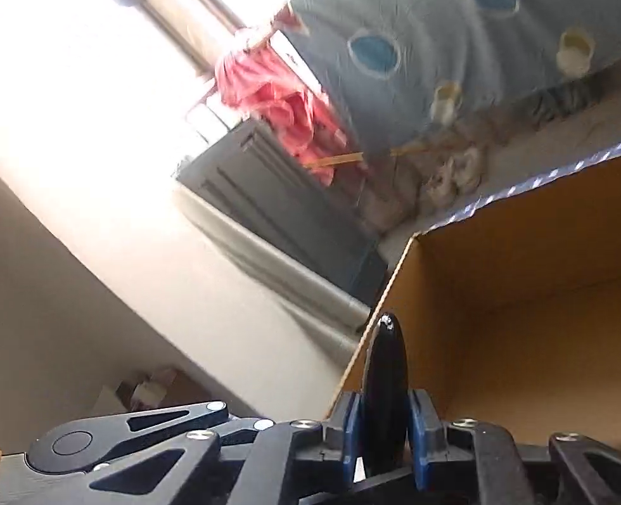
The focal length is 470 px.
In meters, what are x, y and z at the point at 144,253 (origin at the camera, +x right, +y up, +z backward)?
(-0.451, 0.005, -1.236)

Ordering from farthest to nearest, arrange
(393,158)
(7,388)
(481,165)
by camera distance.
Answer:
(393,158), (481,165), (7,388)

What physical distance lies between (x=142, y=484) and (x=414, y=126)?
78.80 inches

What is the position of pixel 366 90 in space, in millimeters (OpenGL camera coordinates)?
(224, 700, -1951)

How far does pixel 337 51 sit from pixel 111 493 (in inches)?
80.87

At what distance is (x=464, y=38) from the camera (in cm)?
152.9

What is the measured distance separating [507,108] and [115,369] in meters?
1.73

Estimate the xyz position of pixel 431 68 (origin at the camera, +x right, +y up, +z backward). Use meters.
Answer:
(0.445, 0.722, -1.697)

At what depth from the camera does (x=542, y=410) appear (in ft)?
1.08

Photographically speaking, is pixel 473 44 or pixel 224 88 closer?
pixel 473 44

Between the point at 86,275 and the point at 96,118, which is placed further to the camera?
the point at 96,118

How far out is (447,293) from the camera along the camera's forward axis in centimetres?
46.4

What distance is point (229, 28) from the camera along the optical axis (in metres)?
2.42

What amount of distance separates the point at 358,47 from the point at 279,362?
4.226 ft

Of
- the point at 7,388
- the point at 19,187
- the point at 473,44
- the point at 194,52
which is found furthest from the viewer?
the point at 194,52

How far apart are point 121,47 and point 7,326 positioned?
4.905ft

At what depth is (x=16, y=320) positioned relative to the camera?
4.456 feet

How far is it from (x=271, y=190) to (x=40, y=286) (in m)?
0.83

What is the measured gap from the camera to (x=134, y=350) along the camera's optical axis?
132.6 cm

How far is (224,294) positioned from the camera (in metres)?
1.34

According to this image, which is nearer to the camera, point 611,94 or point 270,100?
point 611,94

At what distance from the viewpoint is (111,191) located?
4.067ft

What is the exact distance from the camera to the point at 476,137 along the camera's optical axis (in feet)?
6.14
